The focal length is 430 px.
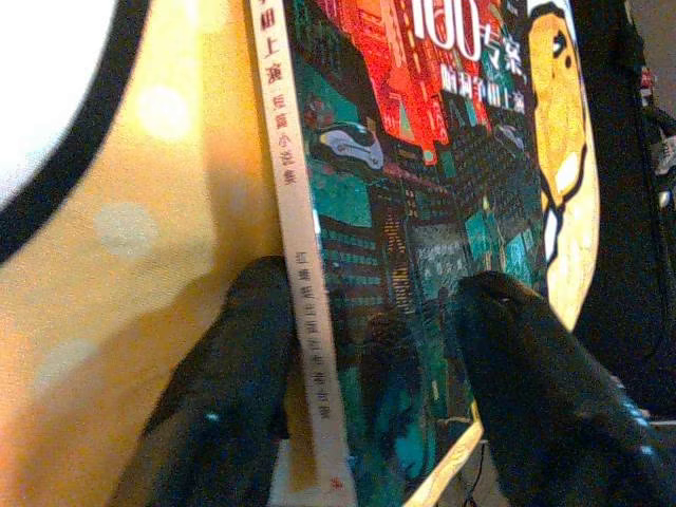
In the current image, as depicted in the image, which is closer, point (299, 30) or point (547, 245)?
point (299, 30)

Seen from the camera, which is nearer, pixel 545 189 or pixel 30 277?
pixel 30 277

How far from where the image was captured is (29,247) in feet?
0.226

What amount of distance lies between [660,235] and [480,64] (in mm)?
708

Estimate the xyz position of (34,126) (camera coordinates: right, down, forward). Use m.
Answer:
(-0.049, -0.020, 0.068)

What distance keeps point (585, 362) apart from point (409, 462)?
0.204ft

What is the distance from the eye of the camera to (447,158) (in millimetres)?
136

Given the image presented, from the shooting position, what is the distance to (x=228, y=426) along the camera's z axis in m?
0.062

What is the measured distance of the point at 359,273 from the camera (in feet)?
0.321

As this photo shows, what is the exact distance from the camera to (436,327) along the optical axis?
0.124 meters

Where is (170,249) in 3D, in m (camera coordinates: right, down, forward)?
(-0.034, -0.001, 0.086)

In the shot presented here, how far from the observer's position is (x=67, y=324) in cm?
7.4

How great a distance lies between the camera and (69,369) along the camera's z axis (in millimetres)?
74

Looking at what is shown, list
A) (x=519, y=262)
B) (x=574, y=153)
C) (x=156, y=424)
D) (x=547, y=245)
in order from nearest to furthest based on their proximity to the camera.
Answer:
(x=156, y=424) < (x=519, y=262) < (x=547, y=245) < (x=574, y=153)

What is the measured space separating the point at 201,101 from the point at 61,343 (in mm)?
53

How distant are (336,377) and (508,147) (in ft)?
0.439

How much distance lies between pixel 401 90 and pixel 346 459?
95mm

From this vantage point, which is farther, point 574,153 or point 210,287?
point 574,153

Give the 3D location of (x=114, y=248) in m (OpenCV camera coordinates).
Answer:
(-0.042, -0.001, 0.079)

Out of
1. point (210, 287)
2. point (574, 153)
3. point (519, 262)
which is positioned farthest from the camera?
point (574, 153)

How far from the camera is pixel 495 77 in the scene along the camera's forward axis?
0.171 metres

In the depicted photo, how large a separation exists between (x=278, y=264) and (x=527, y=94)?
17.0 centimetres

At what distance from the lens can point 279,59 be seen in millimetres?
91
